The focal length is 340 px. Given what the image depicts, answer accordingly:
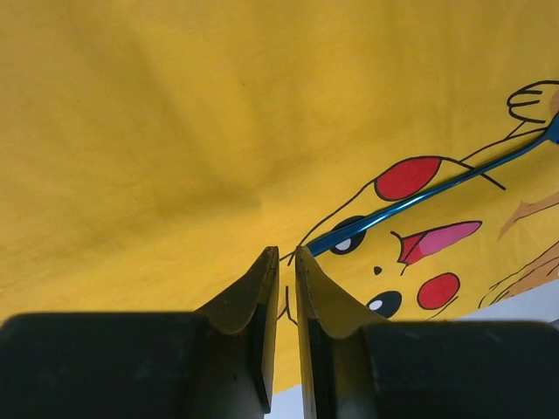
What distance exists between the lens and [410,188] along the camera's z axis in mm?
190

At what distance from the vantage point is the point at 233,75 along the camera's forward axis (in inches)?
5.40

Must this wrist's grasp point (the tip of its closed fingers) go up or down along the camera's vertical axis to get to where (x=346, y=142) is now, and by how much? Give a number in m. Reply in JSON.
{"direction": "up", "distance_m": 0.052}

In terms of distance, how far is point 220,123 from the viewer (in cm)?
14.7

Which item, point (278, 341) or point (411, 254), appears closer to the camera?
point (411, 254)

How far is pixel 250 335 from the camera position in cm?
6.1

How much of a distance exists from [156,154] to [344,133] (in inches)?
3.39

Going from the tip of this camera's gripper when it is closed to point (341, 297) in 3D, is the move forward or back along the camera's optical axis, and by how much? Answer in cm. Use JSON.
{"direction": "back", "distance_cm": 6.0}

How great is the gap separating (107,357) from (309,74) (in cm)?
13.5

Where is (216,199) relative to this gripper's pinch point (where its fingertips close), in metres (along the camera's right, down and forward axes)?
(-0.034, -0.024, 0.017)

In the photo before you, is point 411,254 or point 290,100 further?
point 411,254

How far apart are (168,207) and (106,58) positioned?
0.068 metres

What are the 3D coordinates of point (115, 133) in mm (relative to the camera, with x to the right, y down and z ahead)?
(-69, -31, 140)

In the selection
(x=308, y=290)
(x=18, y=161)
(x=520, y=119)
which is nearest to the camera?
(x=308, y=290)

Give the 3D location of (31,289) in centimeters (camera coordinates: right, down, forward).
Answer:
(-12.9, 4.1, 17.2)

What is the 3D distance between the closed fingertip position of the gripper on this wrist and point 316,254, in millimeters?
55

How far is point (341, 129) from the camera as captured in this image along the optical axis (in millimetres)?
161

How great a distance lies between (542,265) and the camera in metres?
0.265

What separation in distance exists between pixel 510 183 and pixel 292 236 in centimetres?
13.6

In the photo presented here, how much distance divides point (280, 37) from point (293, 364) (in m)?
0.229

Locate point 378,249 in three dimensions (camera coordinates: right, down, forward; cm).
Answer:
(5.8, 2.4, 21.0)

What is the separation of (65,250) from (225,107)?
0.105 metres

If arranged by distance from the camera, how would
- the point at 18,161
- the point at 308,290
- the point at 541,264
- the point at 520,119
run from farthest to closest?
the point at 541,264 > the point at 520,119 > the point at 18,161 > the point at 308,290

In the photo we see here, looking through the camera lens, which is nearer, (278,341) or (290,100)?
(290,100)

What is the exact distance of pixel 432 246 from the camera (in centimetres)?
21.8

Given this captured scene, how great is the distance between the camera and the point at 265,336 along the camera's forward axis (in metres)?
0.086

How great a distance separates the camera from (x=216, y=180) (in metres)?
0.161
